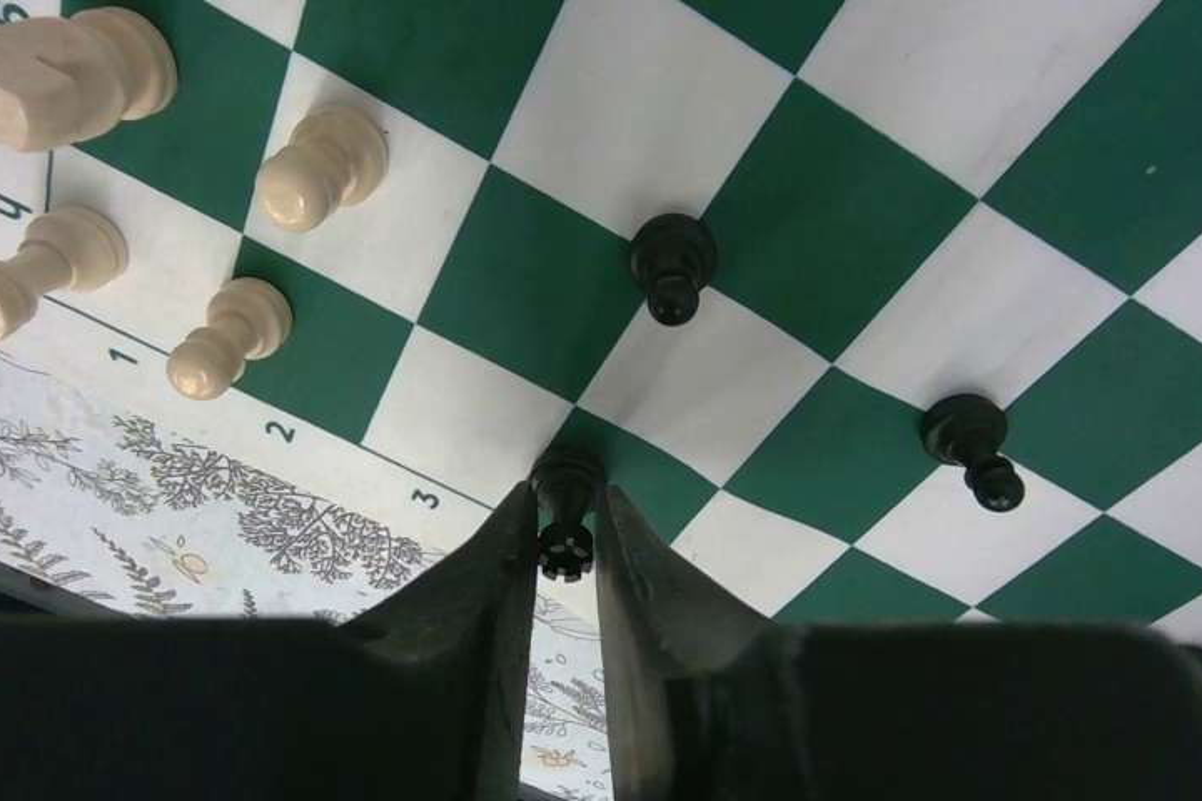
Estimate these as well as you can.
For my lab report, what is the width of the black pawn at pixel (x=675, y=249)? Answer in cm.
1.5
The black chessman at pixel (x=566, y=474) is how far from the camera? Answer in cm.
15.8
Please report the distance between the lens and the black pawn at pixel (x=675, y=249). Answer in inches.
4.9
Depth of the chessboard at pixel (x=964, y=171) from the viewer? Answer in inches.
4.6
